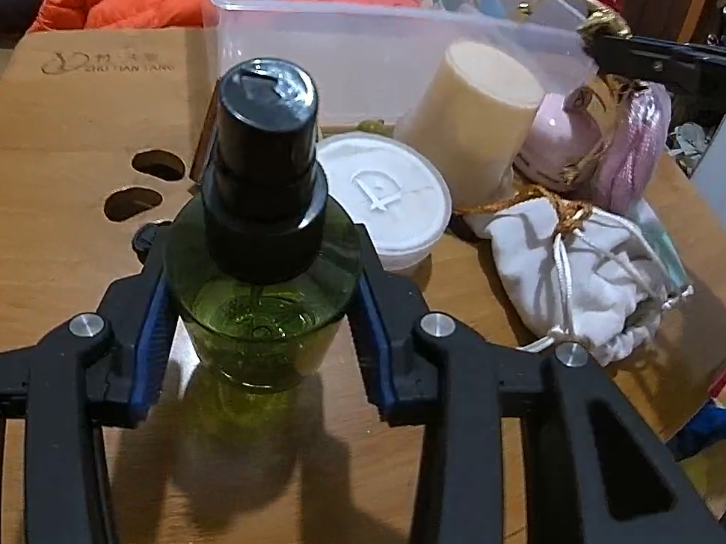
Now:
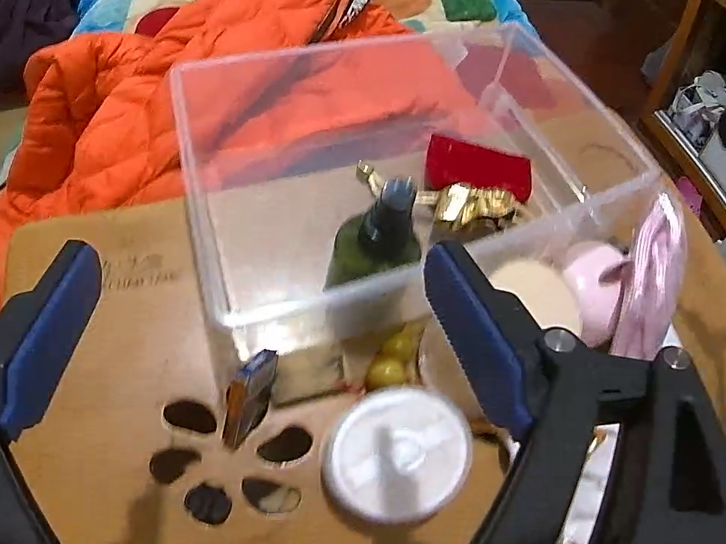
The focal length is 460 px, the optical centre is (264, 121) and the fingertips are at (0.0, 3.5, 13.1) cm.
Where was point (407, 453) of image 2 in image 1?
[384, 188]
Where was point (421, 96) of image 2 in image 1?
[402, 0]
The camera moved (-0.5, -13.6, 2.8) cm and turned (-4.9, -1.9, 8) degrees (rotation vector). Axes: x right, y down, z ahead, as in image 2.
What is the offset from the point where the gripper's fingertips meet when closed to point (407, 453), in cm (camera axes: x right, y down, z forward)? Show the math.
In image 1: (384, 188)
Lens distortion: too large to triangulate
Depth ≈ 14.9 cm
Right of the camera ≈ 6.0 cm
Down from the camera ≈ 14.0 cm
Offset = (right, down, depth) - fingertips = (6.0, 14.0, 14.9) - (0.0, 3.5, 13.1) = (6.0, 10.5, 1.8) cm
Between the fingers? no
